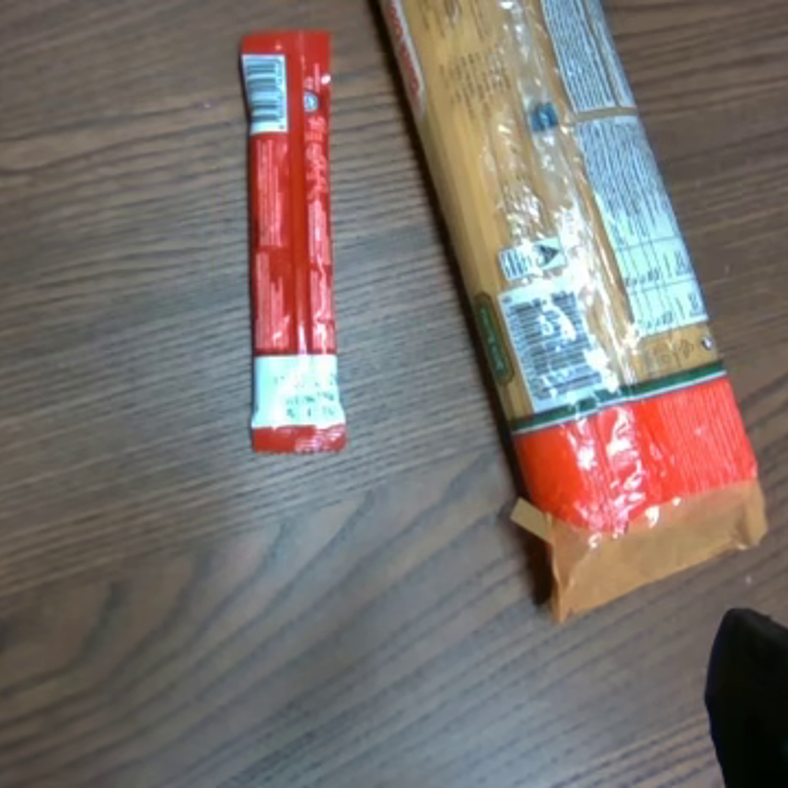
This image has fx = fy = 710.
To be level with the red packet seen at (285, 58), the gripper must still advance 9 in.
In the plane at right angles to the fingers, the tool must move to align with the red packet by 1 in left and 3 in up.
